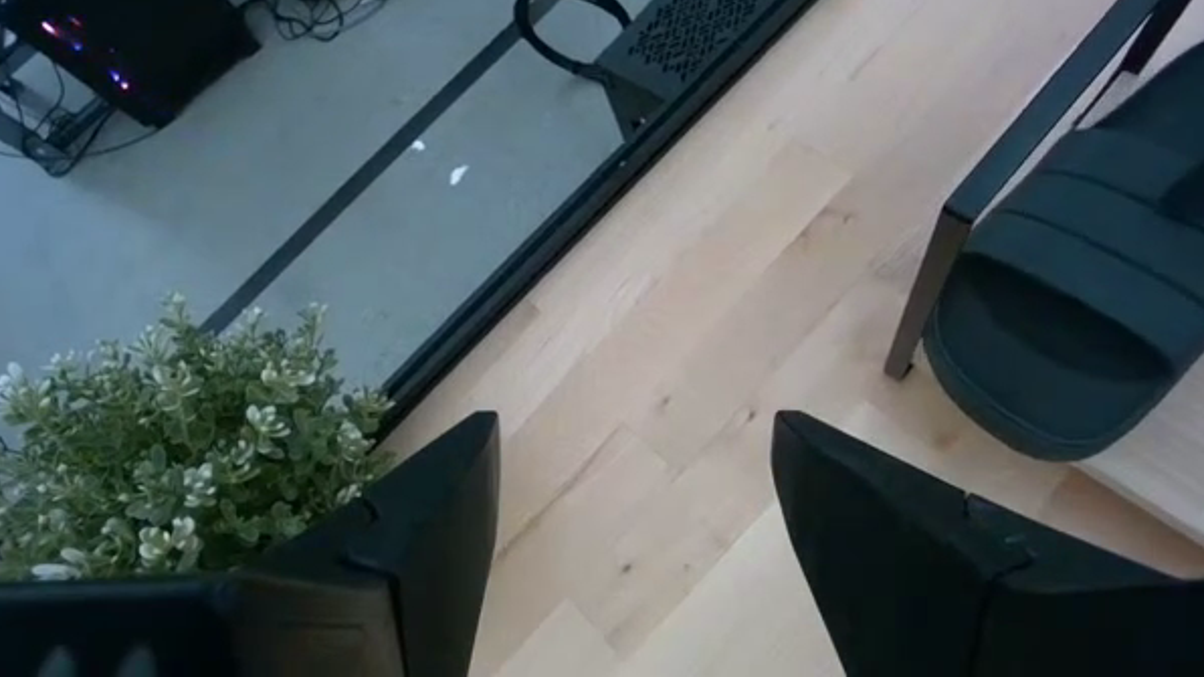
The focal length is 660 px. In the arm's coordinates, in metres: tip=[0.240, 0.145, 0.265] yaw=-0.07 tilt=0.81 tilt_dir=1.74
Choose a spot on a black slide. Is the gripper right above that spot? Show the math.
Black slide: at (1071, 324)
Spot straight below the gripper: (720, 560)
Error right in the image ≈ 0.157 m
Error up in the image ≈ 0.082 m
Image right, in the arm's axes = (cos(yaw), sin(yaw)) = (cos(-0.07), sin(-0.07)) = (0.998, -0.070)
Image up, in the arm's axes = (-sin(yaw), cos(yaw)) = (0.070, 0.998)
Move = error right · image right + error up · image up = 0.157 · (0.998, -0.070) + 0.082 · (0.070, 0.998) = (0.162, 0.071) m
Goal = tip + move = (0.240, 0.145) + (0.162, 0.071) = (0.402, 0.216) m
Length of the move = √(0.162² + 0.071²) = 0.177 m
Lined up (within 0.02 m)? 0.177 ≥ 0.02, so no
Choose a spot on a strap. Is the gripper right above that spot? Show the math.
Strap: at (1013, 241)
Spot straight below the gripper: (720, 560)
Error right in the image ≈ 0.143 m
Error up in the image ≈ 0.121 m
Image right, in the arm's axes = (cos(yaw), sin(yaw)) = (cos(-0.07), sin(-0.07)) = (0.998, -0.070)
Image up, in the arm's axes = (-sin(yaw), cos(yaw)) = (0.070, 0.998)
Move = error right · image right + error up · image up = 0.143 · (0.998, -0.070) + 0.121 · (0.070, 0.998) = (0.151, 0.111) m
Goal = tip + move = (0.240, 0.145) + (0.151, 0.111) = (0.391, 0.256) m
Length of the move = √(0.151² + 0.111²) = 0.187 m
Lined up (within 0.02 m)? 0.187 ≥ 0.02, so no
